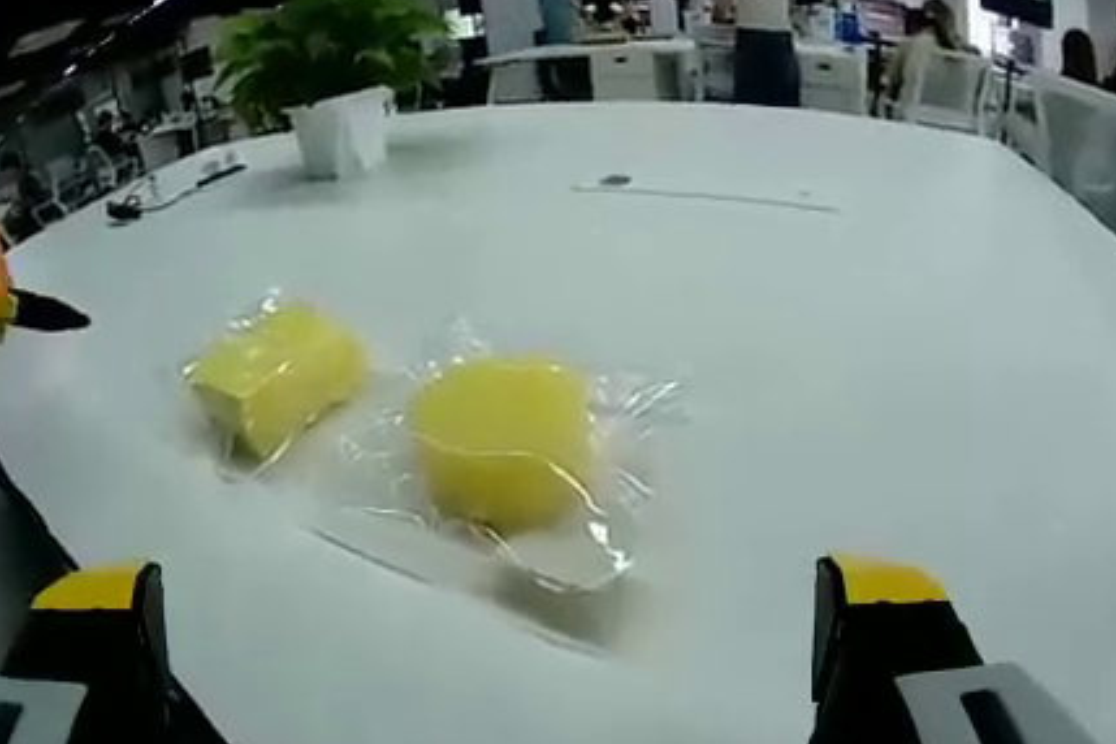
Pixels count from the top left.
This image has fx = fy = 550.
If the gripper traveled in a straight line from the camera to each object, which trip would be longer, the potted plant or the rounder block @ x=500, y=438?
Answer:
The potted plant
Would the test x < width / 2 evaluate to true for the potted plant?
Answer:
Yes
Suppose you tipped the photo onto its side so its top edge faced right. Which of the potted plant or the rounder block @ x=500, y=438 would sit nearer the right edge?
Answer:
The potted plant
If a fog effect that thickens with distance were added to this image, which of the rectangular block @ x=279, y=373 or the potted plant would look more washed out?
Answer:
The potted plant
